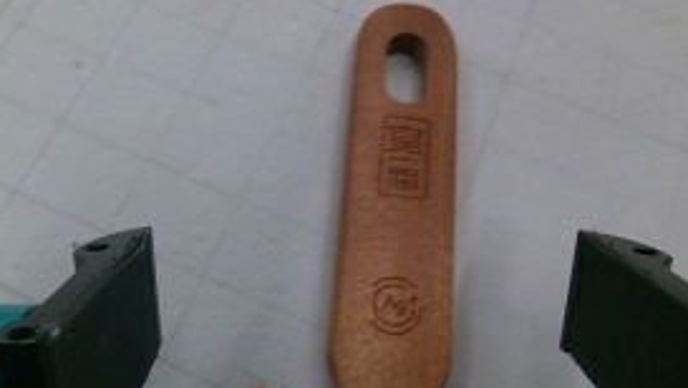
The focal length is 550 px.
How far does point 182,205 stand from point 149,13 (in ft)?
0.178

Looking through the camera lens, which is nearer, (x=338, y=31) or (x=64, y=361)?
(x=64, y=361)

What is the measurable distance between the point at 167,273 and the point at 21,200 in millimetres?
38

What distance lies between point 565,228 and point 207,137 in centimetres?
8.7

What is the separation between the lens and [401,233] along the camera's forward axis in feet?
0.386

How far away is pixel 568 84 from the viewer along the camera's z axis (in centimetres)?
14.8

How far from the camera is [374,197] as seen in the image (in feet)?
0.395

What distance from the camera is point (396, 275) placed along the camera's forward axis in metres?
0.114

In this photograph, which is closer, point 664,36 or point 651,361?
point 651,361

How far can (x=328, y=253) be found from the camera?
0.123m

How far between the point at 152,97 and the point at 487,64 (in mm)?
86

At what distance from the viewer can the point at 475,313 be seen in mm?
121

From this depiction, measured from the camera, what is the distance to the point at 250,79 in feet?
0.451

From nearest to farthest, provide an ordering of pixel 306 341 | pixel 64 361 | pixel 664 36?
1. pixel 64 361
2. pixel 306 341
3. pixel 664 36

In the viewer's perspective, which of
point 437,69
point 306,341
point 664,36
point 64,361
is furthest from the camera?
point 664,36

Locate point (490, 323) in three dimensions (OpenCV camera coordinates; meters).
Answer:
(0.032, 0.029, 0.121)

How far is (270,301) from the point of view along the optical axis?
0.117m

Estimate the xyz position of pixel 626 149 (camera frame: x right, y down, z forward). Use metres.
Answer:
(0.070, -0.011, 0.143)

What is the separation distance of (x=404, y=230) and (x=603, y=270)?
1.63 inches

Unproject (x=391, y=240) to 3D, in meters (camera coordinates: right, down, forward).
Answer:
(0.010, 0.010, 0.117)

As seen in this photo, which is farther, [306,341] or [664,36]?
[664,36]

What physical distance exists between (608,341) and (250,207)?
0.076m

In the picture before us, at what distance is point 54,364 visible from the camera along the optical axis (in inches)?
2.28
